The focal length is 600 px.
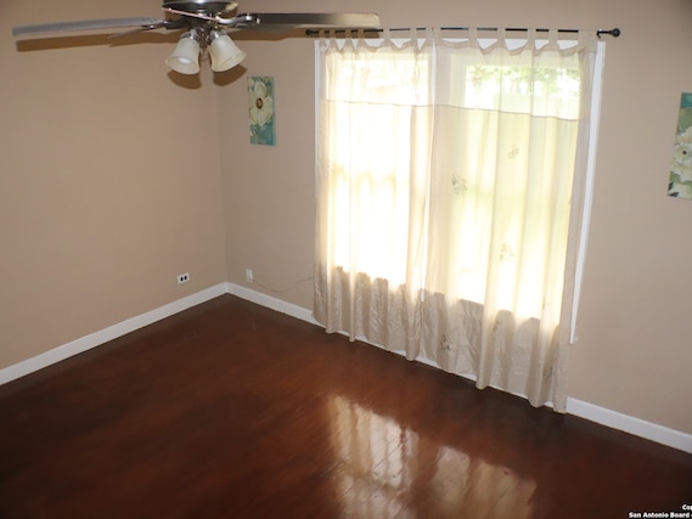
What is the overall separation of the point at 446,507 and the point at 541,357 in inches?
46.5

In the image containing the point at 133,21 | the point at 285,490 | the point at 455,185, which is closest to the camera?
the point at 133,21

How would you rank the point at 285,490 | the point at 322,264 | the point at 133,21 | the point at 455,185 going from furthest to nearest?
the point at 322,264, the point at 455,185, the point at 285,490, the point at 133,21

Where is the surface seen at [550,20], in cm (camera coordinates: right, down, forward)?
(113, -132, 329)

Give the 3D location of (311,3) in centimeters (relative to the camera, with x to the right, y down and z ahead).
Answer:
(-24, -183, 425)

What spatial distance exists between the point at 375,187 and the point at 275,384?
60.3 inches

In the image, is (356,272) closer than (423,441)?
No

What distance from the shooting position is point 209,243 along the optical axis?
5356 mm

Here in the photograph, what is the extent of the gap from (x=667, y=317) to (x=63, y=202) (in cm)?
395

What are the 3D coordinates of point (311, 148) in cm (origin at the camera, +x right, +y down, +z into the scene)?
(-26, -85, 458)

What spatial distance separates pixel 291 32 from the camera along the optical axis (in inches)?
172

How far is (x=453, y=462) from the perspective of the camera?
10.9 feet

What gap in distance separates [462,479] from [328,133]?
8.12 feet

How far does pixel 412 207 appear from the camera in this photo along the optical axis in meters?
3.99

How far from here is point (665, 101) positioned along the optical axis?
3.05 metres

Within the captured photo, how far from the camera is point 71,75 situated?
4080mm

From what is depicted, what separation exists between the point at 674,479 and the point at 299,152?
327 centimetres

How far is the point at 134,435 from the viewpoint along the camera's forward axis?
3.57 m

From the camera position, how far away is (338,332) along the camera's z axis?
189 inches

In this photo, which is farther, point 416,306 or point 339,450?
point 416,306

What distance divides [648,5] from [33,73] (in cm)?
367

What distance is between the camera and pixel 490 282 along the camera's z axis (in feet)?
12.3

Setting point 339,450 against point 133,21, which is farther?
point 339,450
